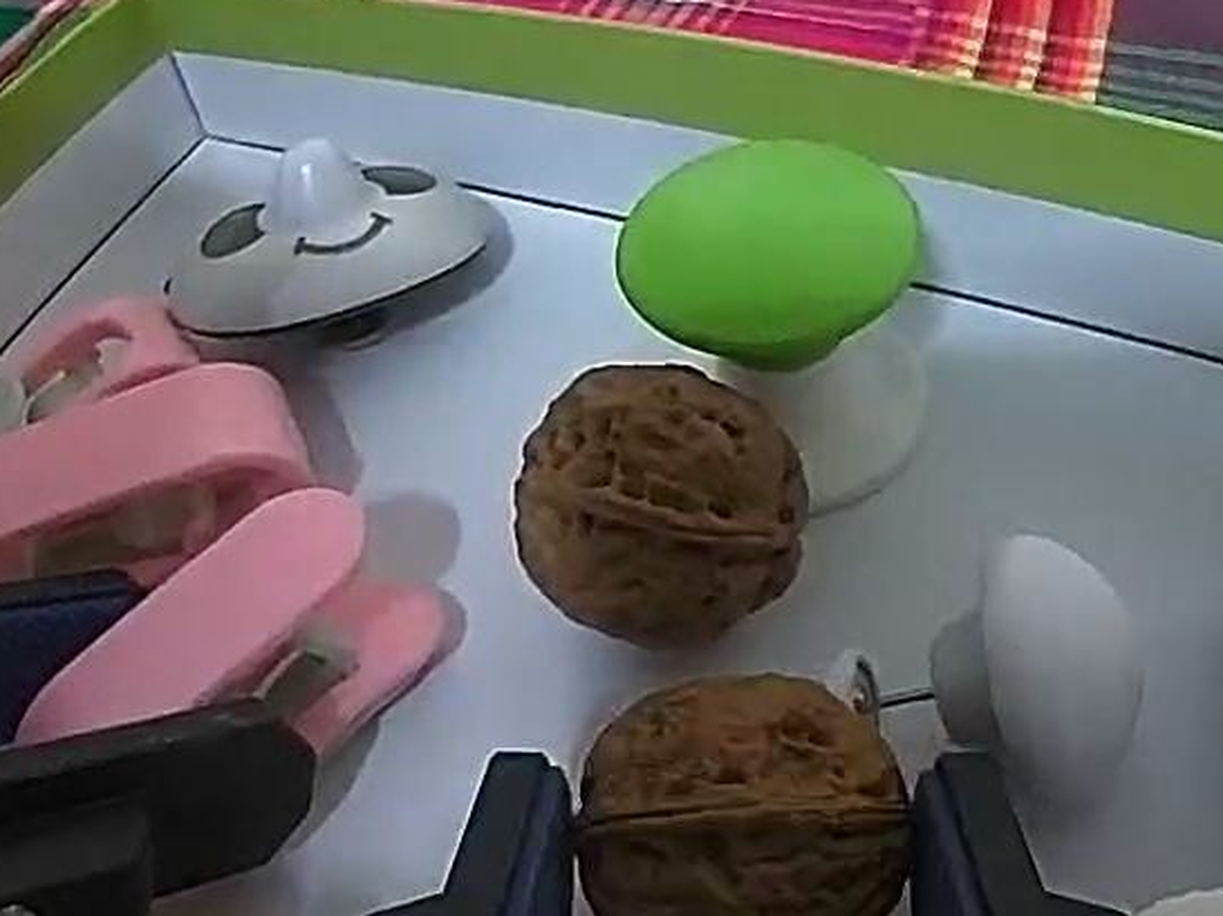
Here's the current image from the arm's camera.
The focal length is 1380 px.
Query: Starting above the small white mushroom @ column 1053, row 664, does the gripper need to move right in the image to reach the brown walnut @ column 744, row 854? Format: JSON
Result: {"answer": "no"}
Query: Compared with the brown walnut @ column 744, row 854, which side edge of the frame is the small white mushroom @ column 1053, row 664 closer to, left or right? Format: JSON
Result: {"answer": "right"}
